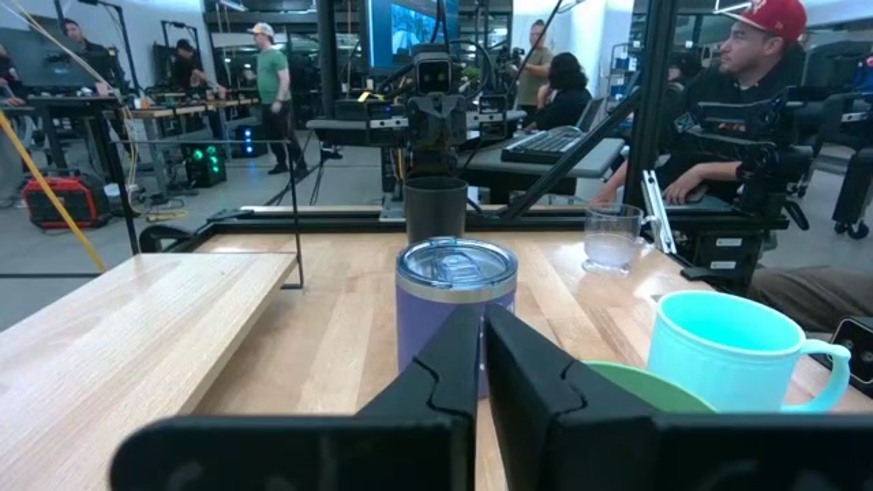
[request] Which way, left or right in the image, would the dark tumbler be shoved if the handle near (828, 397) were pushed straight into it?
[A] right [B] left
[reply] B
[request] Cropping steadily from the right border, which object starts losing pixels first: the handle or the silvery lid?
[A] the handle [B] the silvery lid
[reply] A
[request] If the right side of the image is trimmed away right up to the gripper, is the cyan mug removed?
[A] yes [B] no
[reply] A
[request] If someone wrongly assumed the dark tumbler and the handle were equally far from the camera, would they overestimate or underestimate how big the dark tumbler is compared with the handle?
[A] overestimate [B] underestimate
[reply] B
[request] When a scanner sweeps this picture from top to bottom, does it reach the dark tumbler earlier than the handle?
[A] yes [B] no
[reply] A
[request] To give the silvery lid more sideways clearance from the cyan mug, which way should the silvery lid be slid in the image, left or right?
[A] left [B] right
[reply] A
